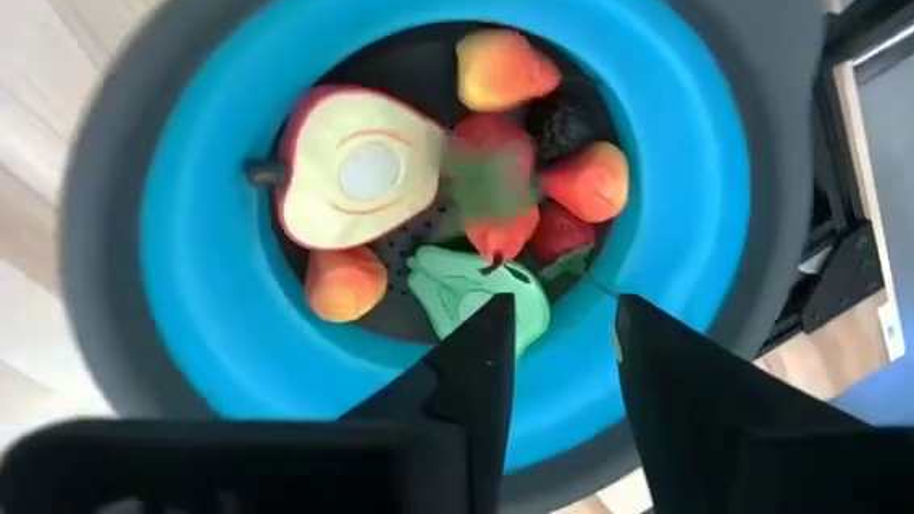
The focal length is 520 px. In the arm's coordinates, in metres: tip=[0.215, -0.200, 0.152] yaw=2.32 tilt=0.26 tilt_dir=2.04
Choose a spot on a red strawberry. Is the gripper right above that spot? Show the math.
Red strawberry: at (566, 233)
Spot straight below the gripper: (488, 181)
Offset right in the image: about 0.034 m
Offset up in the image: about -0.031 m
Image right, in the arm's axes = (cos(yaw), sin(yaw)) = (cos(2.32), sin(2.32)) = (-0.681, 0.732)
Image up, in the arm's axes = (-sin(yaw), cos(yaw)) = (-0.732, -0.681)
Move = offset right * image right + offset up * image up = 0.034 * (-0.681, 0.732) + (-0.031) * (-0.732, -0.681) = (0.000, 0.046) m
Goal = tip + move = (0.215, -0.200) + (0.000, 0.046) = (0.215, -0.154) m
Length of the move = sqrt(0.000^2 + 0.046^2) = 0.046 m
Lined up (within 0.02 m)? 0.046 >= 0.02, so no
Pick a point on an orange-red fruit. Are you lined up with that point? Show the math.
Orange-red fruit: at (586, 180)
Spot straight below the gripper: (488, 181)
Offset right in the image: about 0.040 m
Offset up in the image: about -0.006 m
Image right, in the arm's axes = (cos(yaw), sin(yaw)) = (cos(2.32), sin(2.32)) = (-0.681, 0.732)
Image up, in the arm's axes = (-sin(yaw), cos(yaw)) = (-0.732, -0.681)
Move = offset right * image right + offset up * image up = 0.040 * (-0.681, 0.732) + (-0.006) * (-0.732, -0.681) = (-0.023, 0.033) m
Goal = tip + move = (0.215, -0.200) + (-0.023, 0.033) = (0.192, -0.167) m
Length of the move = sqrt((-0.023)^2 + 0.033^2) = 0.040 m
Lined up (within 0.02 m)? 0.040 >= 0.02, so no
